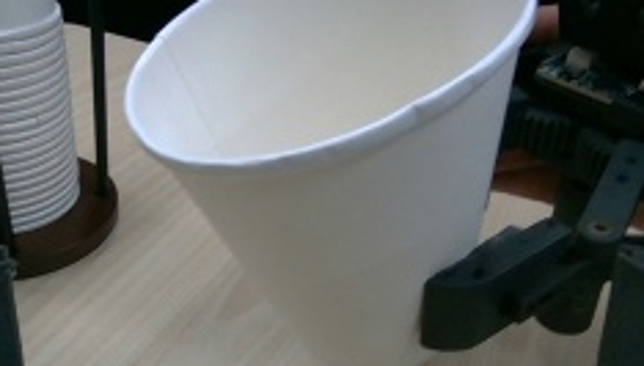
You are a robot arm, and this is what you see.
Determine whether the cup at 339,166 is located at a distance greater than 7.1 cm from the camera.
Yes
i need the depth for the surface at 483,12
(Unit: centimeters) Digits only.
13.4
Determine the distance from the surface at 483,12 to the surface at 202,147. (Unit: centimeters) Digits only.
6.9
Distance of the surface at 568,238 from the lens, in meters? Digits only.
0.151
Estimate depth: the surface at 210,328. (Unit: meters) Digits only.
0.262
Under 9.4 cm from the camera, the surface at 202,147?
No
